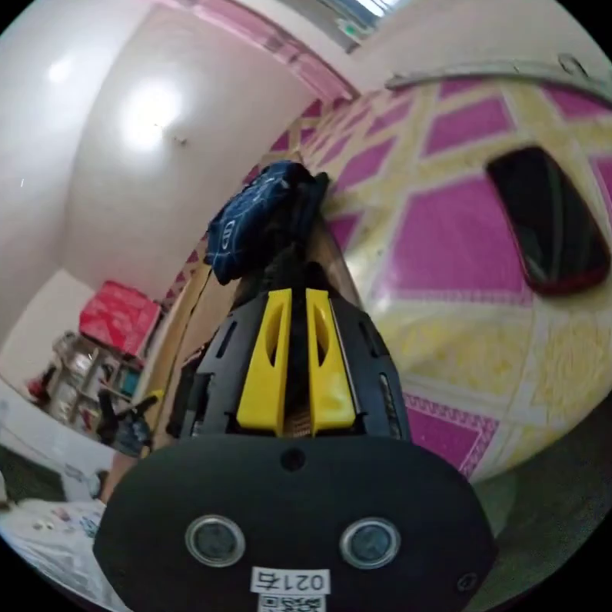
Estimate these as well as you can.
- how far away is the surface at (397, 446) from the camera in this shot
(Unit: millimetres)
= 49
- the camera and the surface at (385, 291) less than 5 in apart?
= No
